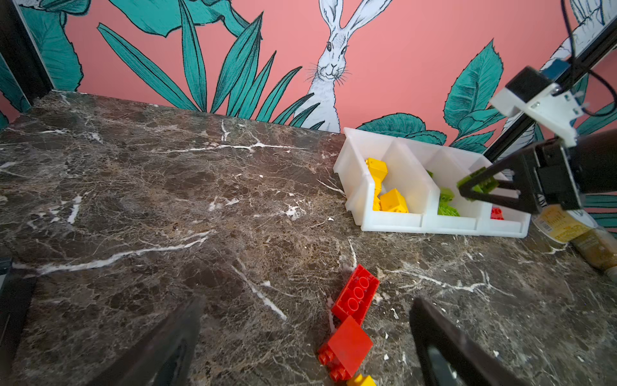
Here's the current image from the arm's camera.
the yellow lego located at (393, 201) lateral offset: right: 15 cm
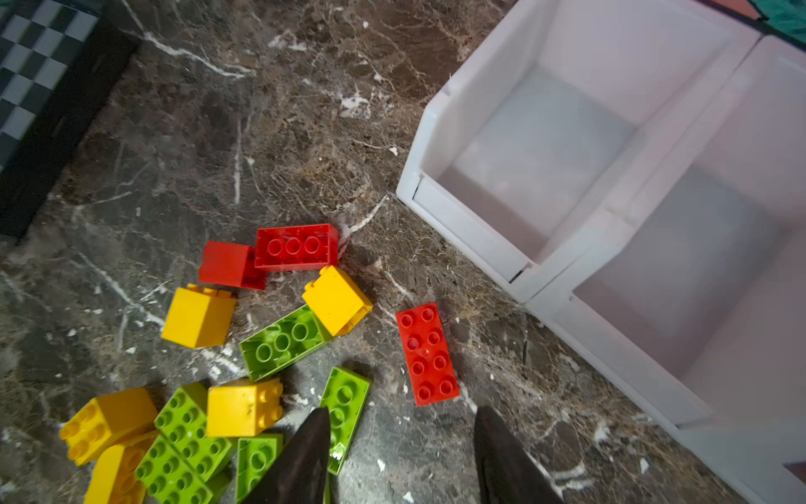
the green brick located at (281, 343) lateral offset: left: 9 cm
